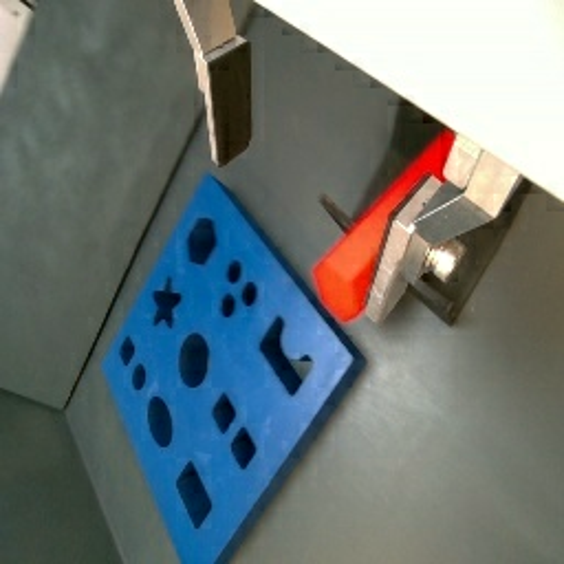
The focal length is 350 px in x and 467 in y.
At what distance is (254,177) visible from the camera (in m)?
0.419

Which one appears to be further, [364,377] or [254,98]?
[254,98]

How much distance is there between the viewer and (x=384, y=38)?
0.242 feet

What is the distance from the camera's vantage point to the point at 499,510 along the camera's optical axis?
10.39 inches

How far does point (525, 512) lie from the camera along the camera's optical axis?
256mm

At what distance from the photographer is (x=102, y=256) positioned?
1.595 ft

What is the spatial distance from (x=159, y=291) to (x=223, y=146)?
277mm

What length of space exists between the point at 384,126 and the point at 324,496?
0.922 feet

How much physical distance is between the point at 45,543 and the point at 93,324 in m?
0.211

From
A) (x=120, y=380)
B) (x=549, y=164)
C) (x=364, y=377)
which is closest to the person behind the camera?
(x=549, y=164)

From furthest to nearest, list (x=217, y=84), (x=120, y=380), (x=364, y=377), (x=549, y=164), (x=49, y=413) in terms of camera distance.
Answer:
1. (x=49, y=413)
2. (x=120, y=380)
3. (x=364, y=377)
4. (x=217, y=84)
5. (x=549, y=164)

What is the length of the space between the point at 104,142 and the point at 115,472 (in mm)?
332

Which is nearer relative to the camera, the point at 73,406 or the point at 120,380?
the point at 120,380

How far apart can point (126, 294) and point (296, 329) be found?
301 mm

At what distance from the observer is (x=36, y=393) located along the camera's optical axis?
511 millimetres

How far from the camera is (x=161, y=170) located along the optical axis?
1.562 ft

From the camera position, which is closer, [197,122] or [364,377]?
[364,377]

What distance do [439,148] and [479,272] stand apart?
8.5 centimetres

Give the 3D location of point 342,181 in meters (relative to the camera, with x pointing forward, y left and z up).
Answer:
(0.364, -0.071, 0.081)

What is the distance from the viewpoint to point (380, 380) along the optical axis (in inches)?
12.55

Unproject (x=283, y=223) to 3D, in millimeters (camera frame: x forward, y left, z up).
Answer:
(391, -9, 52)

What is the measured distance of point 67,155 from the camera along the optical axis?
17.57 inches

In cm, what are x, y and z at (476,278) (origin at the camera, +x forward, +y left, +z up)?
(28.7, -16.9, 0.4)
